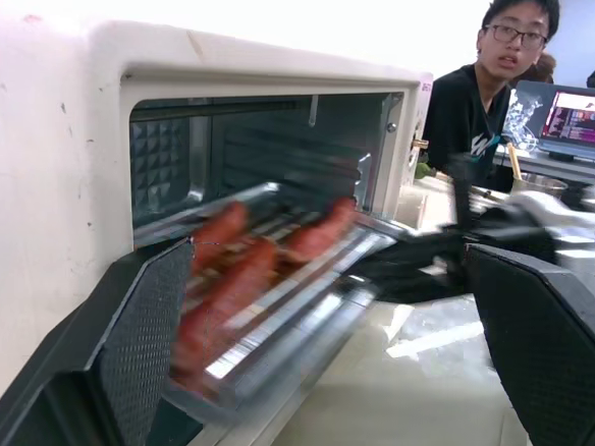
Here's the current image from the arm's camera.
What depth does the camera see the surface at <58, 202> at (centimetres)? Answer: Around 10.6 centimetres.
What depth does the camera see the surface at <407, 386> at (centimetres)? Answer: Around 30.8 centimetres.
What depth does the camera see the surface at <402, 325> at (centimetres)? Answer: Around 38.9 centimetres.
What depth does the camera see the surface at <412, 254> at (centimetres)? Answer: Around 26.7 centimetres.
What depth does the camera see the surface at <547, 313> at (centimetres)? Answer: Around 7.1 centimetres.
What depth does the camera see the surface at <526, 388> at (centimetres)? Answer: Around 7.5 centimetres.
